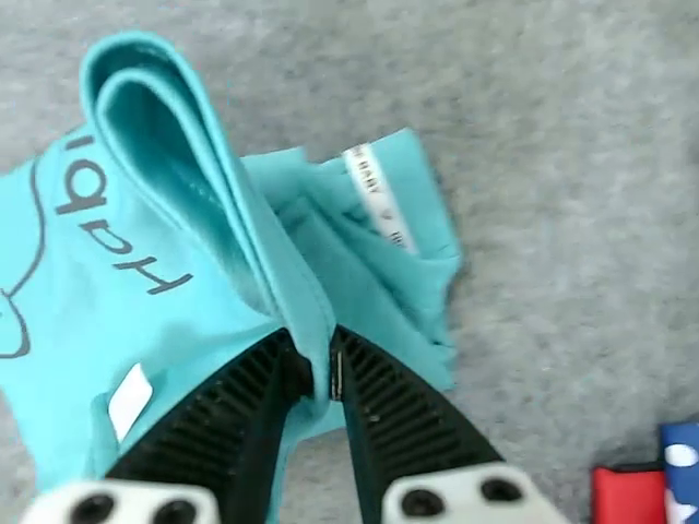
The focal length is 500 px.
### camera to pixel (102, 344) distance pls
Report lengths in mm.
185 mm

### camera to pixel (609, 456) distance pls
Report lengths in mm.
236 mm

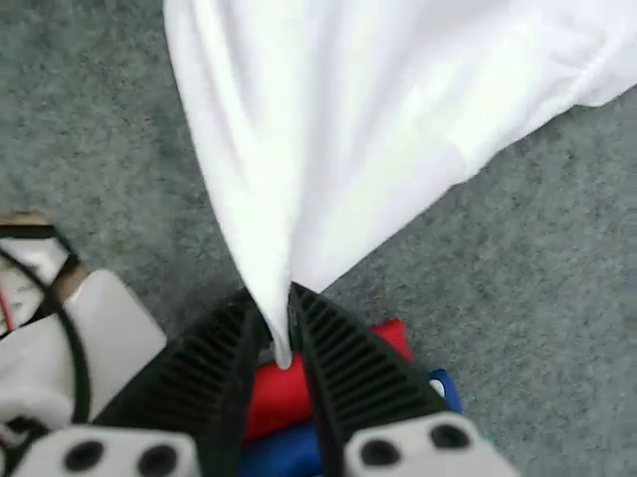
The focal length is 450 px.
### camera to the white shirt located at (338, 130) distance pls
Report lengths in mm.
179 mm

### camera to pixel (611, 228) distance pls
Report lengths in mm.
253 mm

